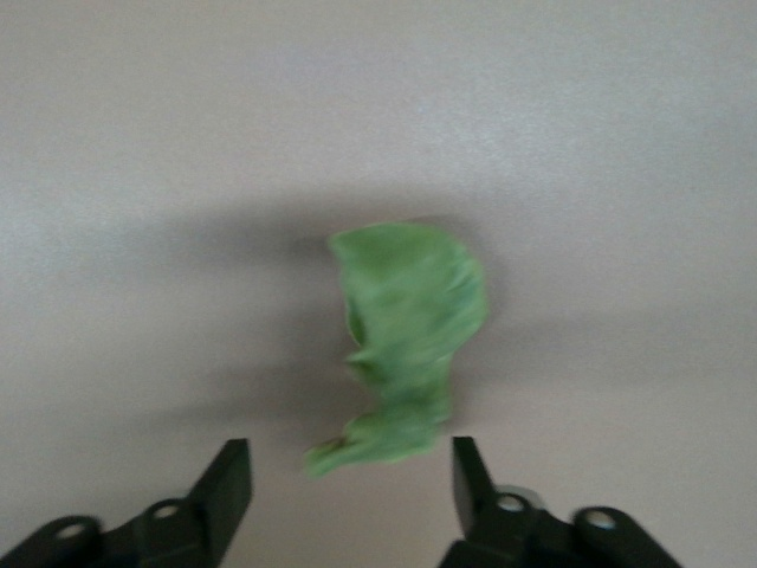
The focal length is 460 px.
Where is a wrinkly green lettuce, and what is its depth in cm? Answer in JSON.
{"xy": [411, 281], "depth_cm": 18.8}
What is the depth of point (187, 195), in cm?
21.0
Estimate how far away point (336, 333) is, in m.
0.22
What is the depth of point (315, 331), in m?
0.22
